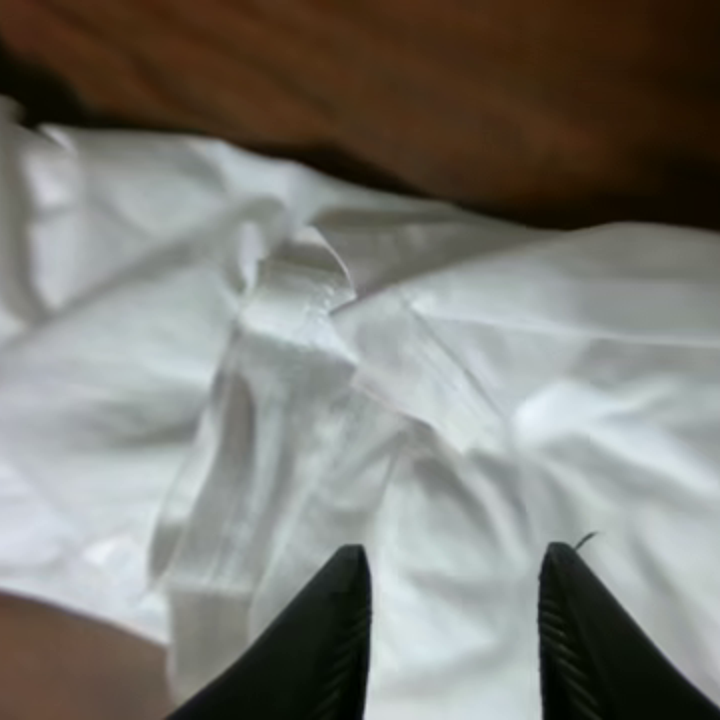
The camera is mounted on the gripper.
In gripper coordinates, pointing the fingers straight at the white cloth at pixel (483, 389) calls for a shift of 1 cm to the right and 2 cm down.
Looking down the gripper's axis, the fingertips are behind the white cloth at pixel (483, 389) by 11 cm.
